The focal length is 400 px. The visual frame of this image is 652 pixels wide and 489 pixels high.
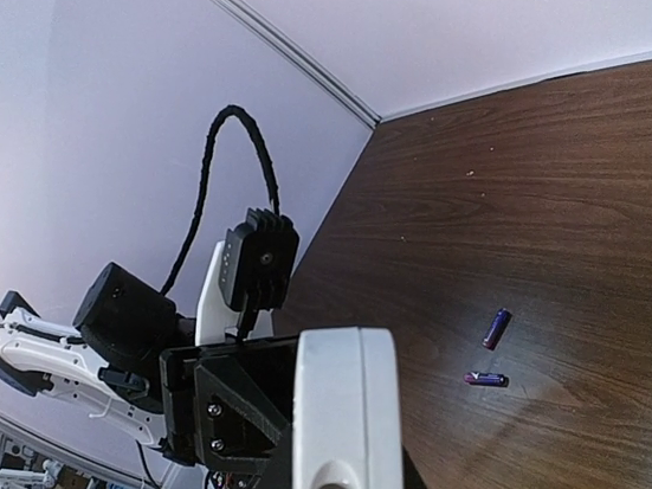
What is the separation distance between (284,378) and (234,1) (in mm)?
837

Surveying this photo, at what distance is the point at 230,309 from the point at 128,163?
24.30 inches

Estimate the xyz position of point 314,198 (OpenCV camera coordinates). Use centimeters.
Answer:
(-2.6, -10.3, 89.2)

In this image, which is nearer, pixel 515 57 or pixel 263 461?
pixel 263 461

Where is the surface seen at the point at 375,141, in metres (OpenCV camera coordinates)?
(0.110, -0.227, 0.865)

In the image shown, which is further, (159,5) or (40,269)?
(159,5)

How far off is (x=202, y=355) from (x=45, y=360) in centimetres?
26.3

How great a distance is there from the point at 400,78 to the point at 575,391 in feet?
2.209

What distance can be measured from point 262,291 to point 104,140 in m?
0.643

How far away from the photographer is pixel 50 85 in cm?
61.0

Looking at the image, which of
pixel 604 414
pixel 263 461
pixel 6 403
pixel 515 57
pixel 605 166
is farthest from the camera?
pixel 6 403

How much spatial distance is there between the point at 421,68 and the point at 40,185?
2.497ft

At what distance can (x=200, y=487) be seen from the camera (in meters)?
0.646

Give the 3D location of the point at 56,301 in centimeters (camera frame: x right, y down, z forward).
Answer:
(-51.4, 11.4, 64.3)

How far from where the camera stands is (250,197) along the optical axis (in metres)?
0.826

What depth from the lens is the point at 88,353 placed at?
327mm

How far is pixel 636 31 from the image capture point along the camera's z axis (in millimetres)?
365

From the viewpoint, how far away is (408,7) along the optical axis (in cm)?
57.5

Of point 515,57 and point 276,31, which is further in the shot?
point 276,31

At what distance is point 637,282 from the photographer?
0.283 metres

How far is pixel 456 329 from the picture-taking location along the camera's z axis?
431mm

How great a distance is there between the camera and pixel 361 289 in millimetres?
613

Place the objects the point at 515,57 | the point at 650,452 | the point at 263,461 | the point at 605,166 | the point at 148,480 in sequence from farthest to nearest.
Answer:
the point at 148,480 → the point at 515,57 → the point at 605,166 → the point at 650,452 → the point at 263,461
